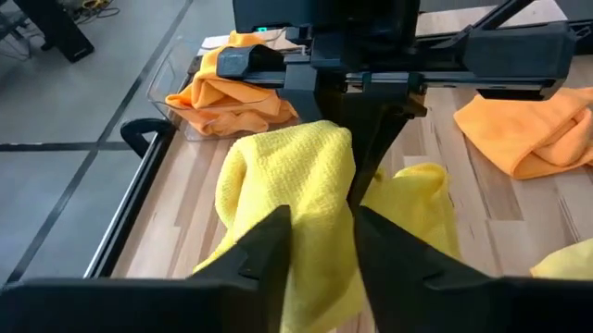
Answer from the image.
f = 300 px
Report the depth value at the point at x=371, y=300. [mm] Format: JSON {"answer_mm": 87}
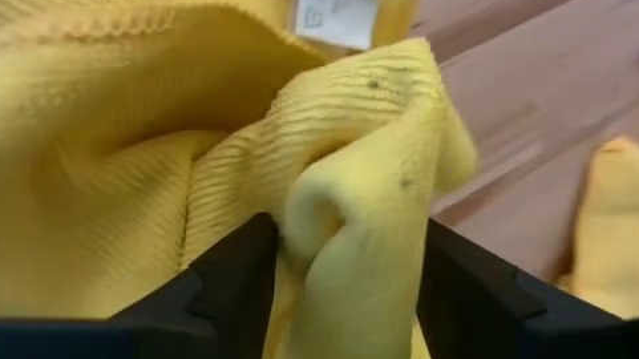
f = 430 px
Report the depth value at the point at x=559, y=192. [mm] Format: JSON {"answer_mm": 313}
